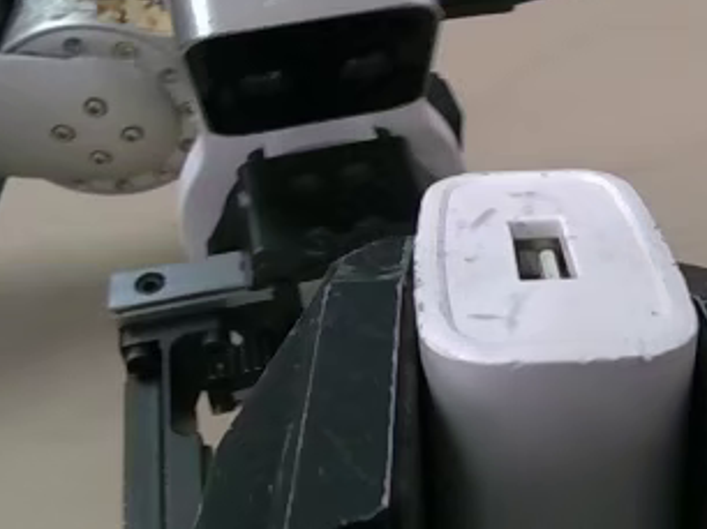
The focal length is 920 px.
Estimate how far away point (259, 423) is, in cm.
6.5
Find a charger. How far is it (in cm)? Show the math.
Pixel: (555, 322)
Opposite edges: (433, 447), (682, 440)
Size in pixels = sqrt((682 - 433)^2 + (447 - 440)^2) = 249 px
Actual size ≈ 2.0 cm
Depth = focal length * actual size / size in pixels = 920 * 2.0 / 249 = 7.4 cm
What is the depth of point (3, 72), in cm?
25.0
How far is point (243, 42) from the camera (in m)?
0.155
